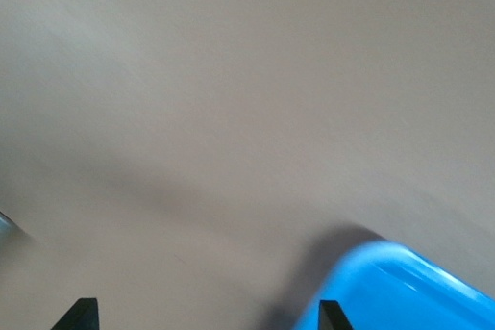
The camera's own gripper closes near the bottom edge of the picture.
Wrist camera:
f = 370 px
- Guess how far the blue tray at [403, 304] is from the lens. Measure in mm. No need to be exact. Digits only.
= 282
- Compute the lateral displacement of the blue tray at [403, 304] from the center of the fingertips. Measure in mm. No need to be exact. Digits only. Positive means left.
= -141
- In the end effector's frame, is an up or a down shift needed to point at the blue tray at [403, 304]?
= down
